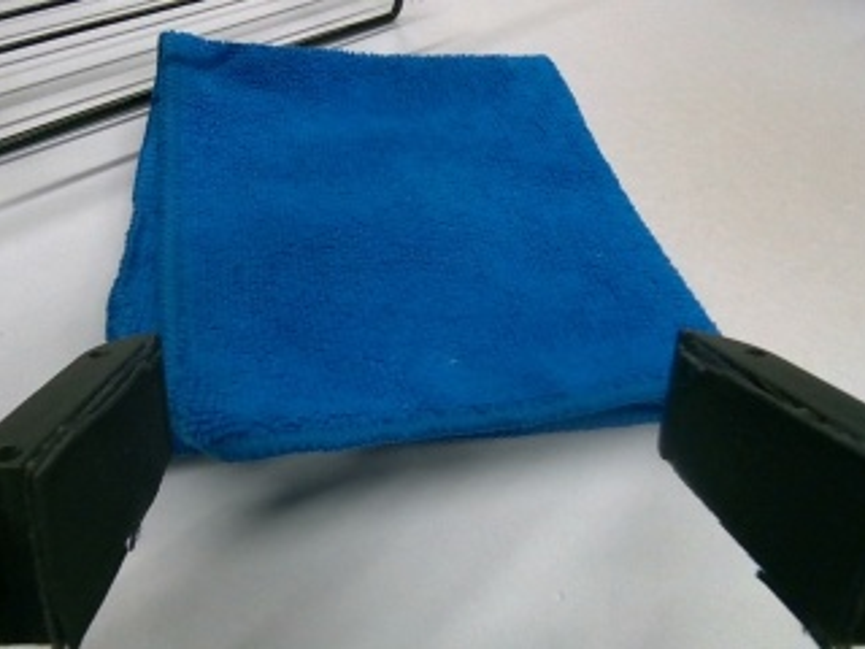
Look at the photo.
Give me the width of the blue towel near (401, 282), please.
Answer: Best guess: 16.0 centimeters.
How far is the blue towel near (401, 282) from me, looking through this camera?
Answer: The camera is 16.4 centimeters from the blue towel near (401, 282).
